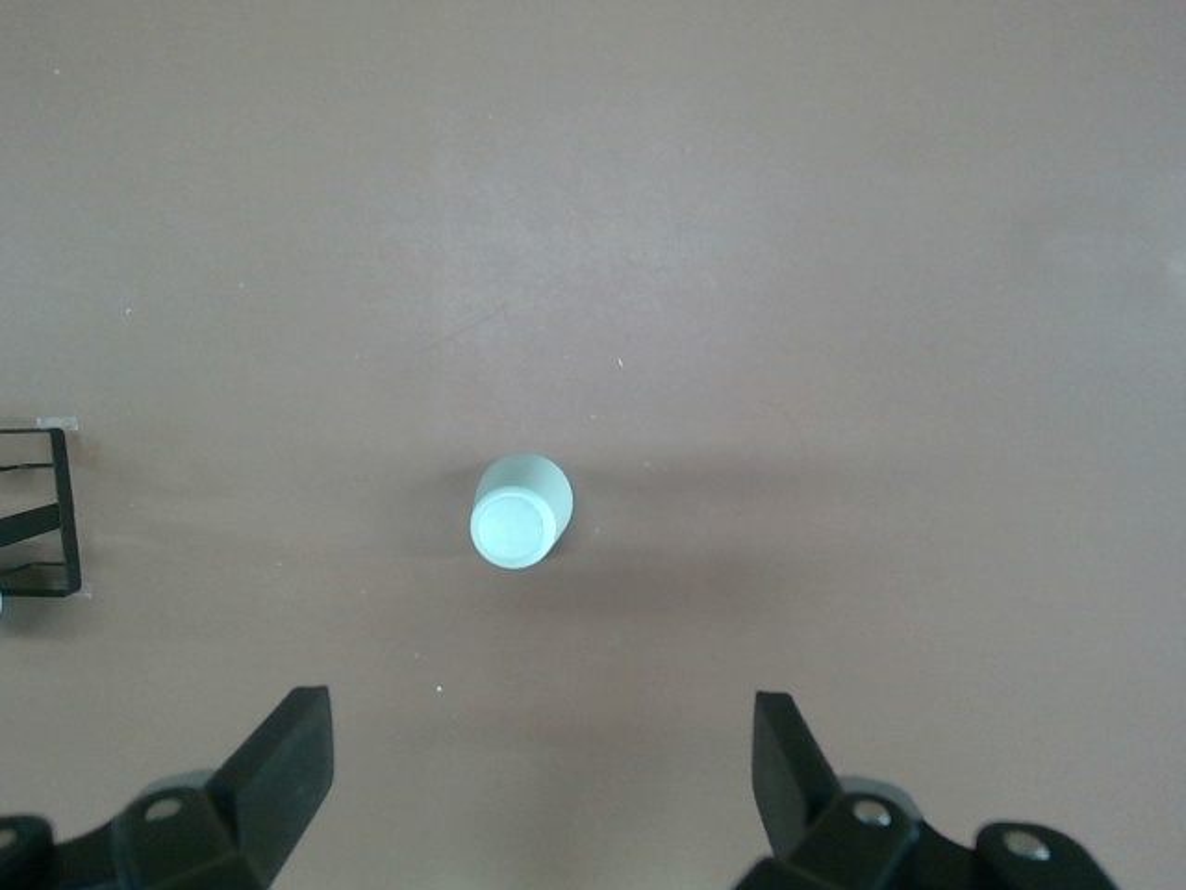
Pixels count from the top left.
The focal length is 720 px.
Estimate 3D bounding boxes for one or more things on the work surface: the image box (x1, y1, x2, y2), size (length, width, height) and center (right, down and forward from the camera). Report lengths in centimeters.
light blue cup: [471, 452, 573, 569], [6.6, 6.2, 8.8], [-4.6, 4.3, 51.0] cm

